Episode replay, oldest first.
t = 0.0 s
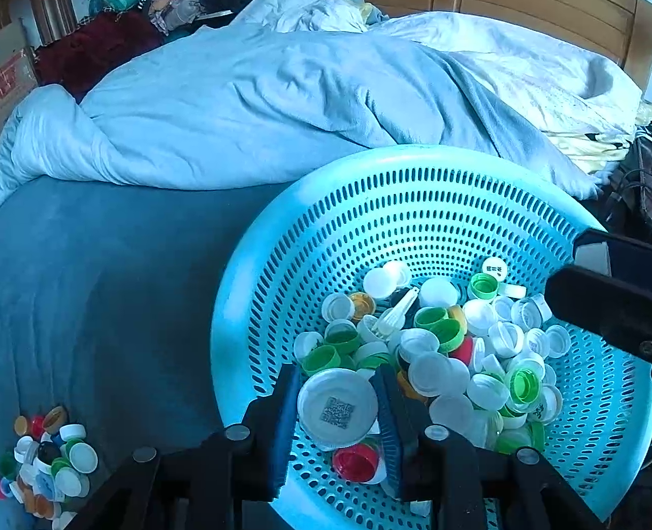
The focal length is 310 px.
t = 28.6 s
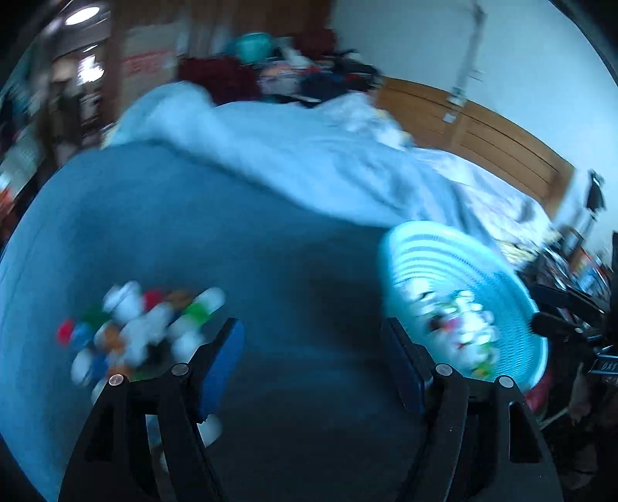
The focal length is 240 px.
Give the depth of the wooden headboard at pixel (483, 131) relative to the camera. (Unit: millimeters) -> 896
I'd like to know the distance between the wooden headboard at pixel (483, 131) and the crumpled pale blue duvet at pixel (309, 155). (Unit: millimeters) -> 1059
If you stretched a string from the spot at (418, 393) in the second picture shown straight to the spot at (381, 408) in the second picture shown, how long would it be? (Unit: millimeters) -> 230
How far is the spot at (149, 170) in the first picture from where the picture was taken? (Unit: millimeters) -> 449
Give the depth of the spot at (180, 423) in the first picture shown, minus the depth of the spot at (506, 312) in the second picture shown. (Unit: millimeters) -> -115
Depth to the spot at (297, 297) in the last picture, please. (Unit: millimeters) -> 358
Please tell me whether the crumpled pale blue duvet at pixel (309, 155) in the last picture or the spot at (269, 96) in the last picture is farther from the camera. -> spot at (269, 96) in the last picture
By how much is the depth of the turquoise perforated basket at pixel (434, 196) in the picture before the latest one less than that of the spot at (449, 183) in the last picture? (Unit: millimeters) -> 335
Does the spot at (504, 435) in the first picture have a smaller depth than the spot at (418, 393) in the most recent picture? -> No
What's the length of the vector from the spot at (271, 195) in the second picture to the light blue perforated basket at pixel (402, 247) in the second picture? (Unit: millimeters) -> 365
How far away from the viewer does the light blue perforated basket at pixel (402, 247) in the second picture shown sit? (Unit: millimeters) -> 386
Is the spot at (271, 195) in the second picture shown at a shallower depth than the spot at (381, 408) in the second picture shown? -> No
